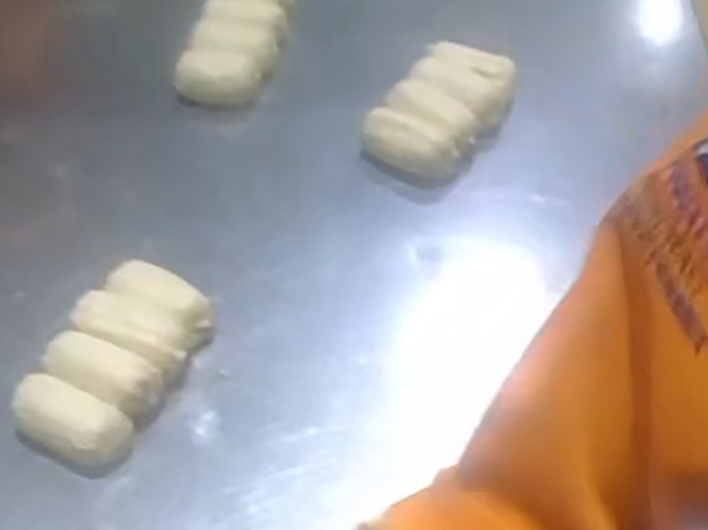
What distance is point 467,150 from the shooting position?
75.1cm

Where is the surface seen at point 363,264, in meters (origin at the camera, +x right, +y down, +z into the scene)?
(0.007, 0.000, 0.697)

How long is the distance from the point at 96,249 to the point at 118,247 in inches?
0.78

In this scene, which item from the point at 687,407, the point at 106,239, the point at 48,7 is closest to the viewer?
the point at 687,407

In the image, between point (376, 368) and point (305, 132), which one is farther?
point (305, 132)

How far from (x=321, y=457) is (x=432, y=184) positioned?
0.255 meters

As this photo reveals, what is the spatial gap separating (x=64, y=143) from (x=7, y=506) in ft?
1.143

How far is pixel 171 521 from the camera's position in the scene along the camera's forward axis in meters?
0.565

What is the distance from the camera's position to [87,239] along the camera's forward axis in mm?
730

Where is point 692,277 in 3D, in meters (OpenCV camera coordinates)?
(0.087, 0.003, 0.240)

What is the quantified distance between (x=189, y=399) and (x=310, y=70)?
0.377 m

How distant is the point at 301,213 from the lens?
0.751 meters

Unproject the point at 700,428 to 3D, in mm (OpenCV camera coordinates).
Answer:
(92, 44, 246)

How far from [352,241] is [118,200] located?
202 mm

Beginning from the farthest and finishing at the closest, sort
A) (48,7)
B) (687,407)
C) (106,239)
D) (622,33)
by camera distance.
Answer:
(622,33) → (48,7) → (106,239) → (687,407)

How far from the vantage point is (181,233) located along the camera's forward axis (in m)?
0.724

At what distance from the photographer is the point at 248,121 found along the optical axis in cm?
82.0

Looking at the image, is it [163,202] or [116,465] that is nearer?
[116,465]

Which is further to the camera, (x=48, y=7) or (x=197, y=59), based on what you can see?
(x=48, y=7)

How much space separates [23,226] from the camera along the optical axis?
753 mm

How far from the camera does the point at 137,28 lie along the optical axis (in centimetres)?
105.7

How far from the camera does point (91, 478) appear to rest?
1.924 feet

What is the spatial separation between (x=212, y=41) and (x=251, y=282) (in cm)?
26.5
